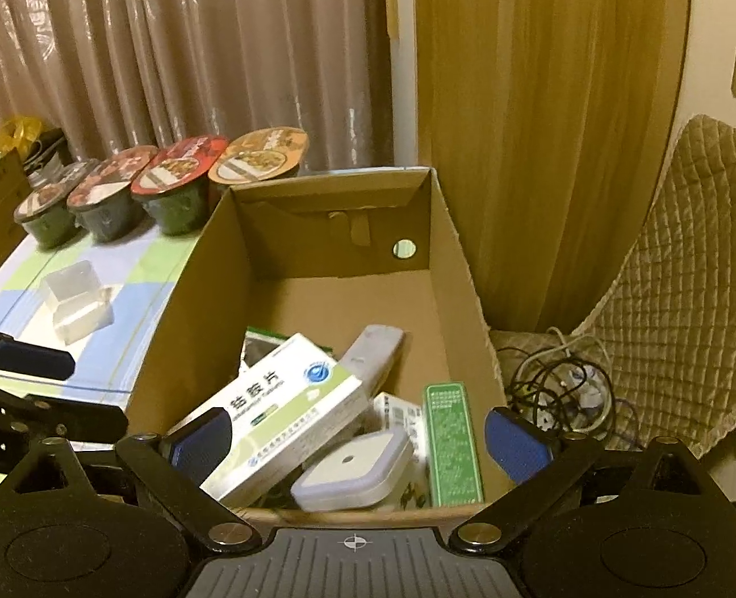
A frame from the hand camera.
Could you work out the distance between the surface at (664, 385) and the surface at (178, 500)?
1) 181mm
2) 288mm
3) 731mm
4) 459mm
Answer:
3)
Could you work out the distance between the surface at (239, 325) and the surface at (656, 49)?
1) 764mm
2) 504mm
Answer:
1)
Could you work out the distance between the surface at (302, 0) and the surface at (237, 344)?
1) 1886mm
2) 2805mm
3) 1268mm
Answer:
3)
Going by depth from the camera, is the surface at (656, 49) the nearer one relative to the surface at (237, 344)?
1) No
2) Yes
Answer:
1)
